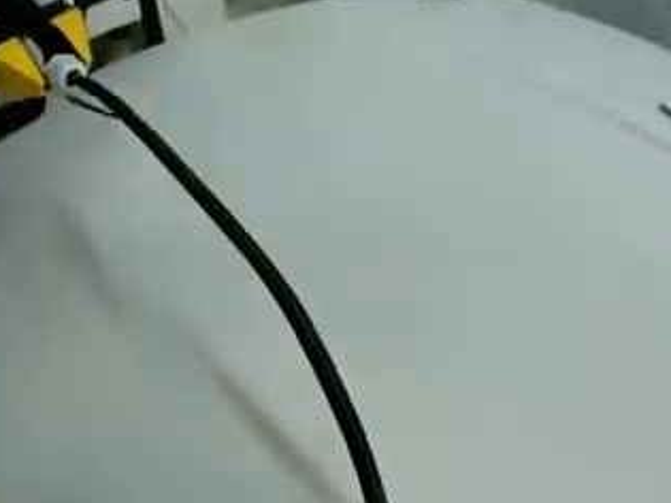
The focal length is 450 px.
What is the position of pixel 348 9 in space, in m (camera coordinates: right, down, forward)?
(0.016, -0.436, 0.727)

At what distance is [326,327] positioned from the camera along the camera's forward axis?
20.3cm

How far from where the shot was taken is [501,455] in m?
0.150

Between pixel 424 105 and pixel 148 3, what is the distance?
0.671 m

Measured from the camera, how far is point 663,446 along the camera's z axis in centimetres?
14.1

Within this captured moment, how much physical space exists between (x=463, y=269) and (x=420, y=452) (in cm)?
10.3

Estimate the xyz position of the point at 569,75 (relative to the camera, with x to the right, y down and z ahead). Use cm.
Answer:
(27.9, -22.7, 47.2)

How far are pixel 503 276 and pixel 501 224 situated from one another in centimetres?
4.4

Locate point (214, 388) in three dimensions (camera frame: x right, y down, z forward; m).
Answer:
(-0.052, 0.057, 0.181)

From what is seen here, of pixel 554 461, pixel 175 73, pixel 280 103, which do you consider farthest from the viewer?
pixel 175 73

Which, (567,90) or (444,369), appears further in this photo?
(567,90)

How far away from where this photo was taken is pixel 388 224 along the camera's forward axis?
0.256 metres

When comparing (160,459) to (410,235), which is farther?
(410,235)

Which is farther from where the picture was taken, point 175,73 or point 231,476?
point 175,73

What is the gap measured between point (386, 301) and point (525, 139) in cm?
21.0

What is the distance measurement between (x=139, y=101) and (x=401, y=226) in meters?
0.365

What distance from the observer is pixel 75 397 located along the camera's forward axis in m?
0.179

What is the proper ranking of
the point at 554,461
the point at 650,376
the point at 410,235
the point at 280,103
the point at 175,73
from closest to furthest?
the point at 554,461 < the point at 650,376 < the point at 410,235 < the point at 280,103 < the point at 175,73

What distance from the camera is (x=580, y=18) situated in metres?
0.822

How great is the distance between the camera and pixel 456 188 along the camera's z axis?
0.923 ft

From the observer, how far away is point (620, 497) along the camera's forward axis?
0.421 ft

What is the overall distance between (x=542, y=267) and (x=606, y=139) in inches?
8.22

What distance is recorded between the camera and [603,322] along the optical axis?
0.194 m
